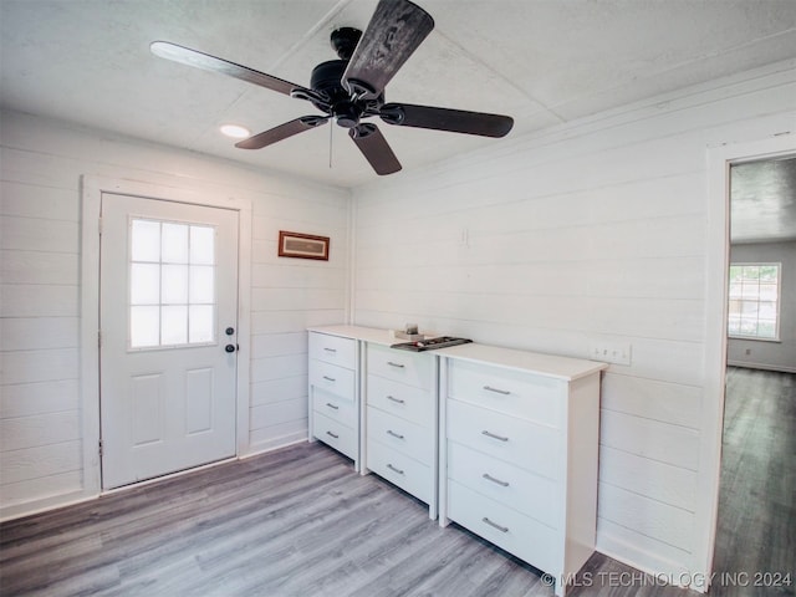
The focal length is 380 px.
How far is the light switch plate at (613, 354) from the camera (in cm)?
201.2
